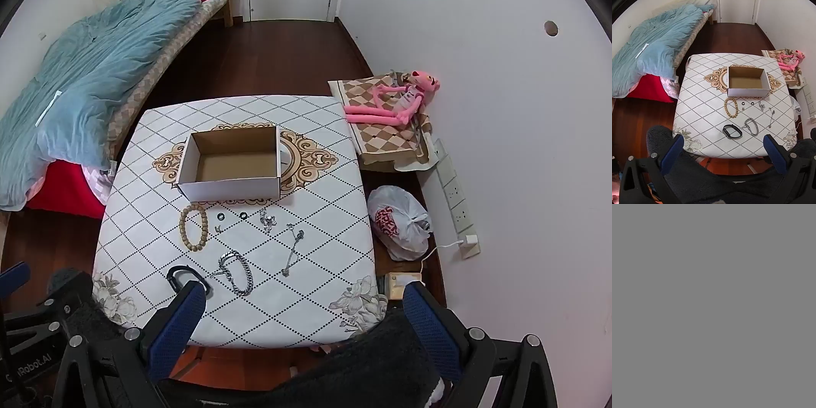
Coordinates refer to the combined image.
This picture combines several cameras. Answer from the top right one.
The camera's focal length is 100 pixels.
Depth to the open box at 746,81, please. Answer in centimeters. 45.1 centimeters
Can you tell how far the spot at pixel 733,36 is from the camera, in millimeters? 1444 millimeters
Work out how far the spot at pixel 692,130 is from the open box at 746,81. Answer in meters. 0.341 meters
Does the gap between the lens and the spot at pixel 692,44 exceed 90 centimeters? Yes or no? Yes
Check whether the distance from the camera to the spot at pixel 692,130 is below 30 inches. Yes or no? Yes
